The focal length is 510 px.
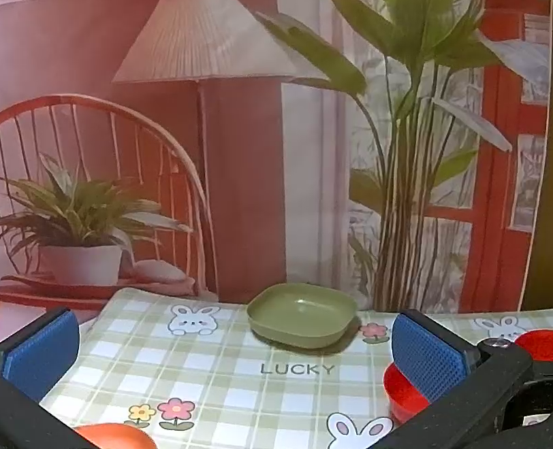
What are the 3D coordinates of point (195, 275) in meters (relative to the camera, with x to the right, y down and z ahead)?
(-0.121, 0.077, 0.758)

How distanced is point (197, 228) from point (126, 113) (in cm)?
18.9

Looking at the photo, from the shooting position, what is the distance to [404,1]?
0.573m

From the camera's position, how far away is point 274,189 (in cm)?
69.1

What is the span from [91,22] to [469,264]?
624mm

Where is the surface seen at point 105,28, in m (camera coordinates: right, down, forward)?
(-0.220, -0.253, 0.601)

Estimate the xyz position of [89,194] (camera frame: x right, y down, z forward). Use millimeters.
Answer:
(-270, -41, 707)

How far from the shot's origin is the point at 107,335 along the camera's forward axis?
0.668 metres

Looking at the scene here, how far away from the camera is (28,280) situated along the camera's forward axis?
773mm

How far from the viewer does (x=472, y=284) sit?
2.373ft

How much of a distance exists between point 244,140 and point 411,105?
0.727ft

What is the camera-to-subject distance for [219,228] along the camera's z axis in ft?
2.367

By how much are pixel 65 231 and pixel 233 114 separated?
0.320 meters

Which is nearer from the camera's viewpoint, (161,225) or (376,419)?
(376,419)

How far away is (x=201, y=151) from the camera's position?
674 mm

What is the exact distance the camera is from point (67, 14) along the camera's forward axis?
59.1 centimetres

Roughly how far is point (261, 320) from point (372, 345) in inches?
6.00

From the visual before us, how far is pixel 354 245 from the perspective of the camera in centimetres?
71.8

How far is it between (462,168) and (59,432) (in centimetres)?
66.2

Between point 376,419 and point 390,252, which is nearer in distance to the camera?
point 376,419
